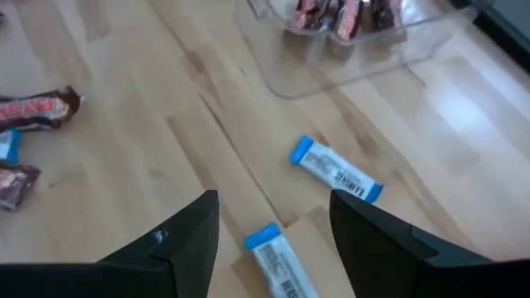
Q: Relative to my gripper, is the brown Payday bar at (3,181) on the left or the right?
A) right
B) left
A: B
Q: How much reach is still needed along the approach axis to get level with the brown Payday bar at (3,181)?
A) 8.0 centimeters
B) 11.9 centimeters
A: B
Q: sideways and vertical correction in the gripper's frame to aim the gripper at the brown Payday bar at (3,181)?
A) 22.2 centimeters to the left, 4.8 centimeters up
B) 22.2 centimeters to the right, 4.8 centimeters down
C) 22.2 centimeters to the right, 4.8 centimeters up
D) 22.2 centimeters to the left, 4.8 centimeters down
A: D
